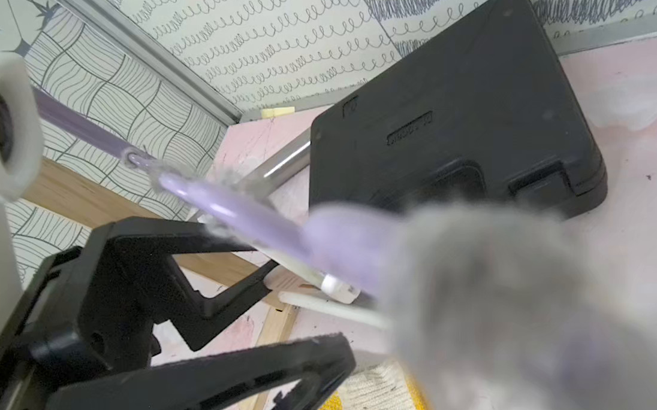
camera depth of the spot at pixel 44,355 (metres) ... 0.134
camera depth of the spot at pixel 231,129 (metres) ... 0.734
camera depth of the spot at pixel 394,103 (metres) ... 0.359
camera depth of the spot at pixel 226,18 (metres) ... 0.565
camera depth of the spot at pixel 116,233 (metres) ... 0.181
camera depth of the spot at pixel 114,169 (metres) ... 0.670
